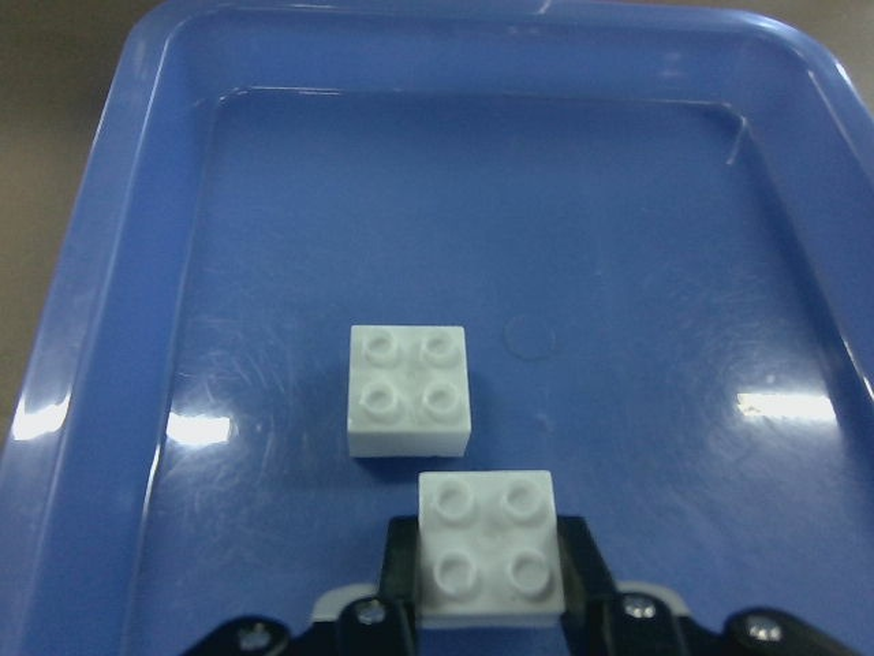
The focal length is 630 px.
1. If this photo were cut into a left photo and a right photo, which one, left or right, would the tray at <620, 190> mostly fit into?
right
2. If this photo were rotated 360 degrees, which side would the tray at <620, 190> be on, left or right?
right
